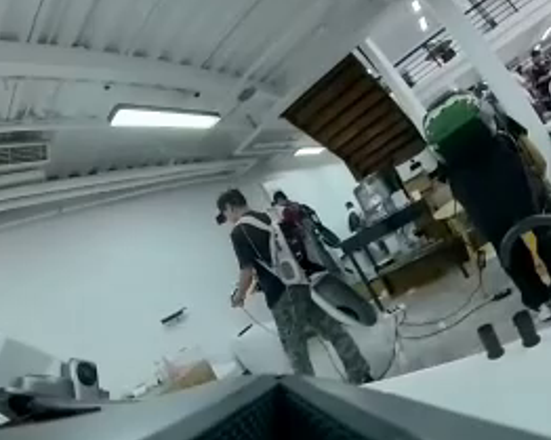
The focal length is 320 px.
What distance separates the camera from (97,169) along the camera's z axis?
2918 mm

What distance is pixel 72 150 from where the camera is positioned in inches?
96.04

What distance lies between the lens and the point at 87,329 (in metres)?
2.43

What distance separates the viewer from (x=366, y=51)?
3249mm

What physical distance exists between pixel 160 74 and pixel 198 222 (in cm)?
197.9

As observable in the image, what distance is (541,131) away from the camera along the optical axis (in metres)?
2.16

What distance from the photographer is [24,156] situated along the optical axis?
189.6cm

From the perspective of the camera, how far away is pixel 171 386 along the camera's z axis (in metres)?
2.02

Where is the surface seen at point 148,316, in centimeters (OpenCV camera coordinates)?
(-121.9, 92.8, 285.0)

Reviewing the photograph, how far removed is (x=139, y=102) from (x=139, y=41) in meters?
0.64

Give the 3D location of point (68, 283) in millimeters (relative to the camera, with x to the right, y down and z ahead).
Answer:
(-1834, 558, 2492)

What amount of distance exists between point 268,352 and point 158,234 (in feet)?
5.57

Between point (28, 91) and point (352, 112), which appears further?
point (352, 112)

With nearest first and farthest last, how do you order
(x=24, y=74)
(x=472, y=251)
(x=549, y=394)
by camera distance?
(x=549, y=394) < (x=24, y=74) < (x=472, y=251)

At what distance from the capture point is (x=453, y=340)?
175.6cm

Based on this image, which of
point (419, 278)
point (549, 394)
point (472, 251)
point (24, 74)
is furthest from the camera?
point (419, 278)

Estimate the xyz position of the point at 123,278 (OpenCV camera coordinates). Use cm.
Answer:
(-147.1, 56.8, 286.2)

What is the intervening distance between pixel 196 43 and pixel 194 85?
37.0 centimetres

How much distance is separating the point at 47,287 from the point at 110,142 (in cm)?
140.1

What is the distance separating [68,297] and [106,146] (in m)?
1.40

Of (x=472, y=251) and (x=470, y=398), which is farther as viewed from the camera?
(x=472, y=251)

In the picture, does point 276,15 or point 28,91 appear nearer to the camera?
point 28,91

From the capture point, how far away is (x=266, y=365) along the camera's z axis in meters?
2.84
